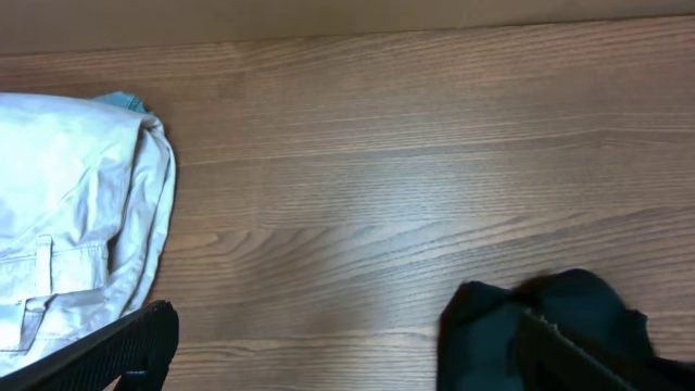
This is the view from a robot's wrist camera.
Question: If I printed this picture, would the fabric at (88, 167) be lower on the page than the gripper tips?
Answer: No.

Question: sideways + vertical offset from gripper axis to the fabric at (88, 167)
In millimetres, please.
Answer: 261 mm to the left; 57 mm down.

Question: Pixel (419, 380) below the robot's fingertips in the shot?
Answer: Yes.

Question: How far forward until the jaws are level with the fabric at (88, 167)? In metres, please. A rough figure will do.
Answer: 0.26 m.

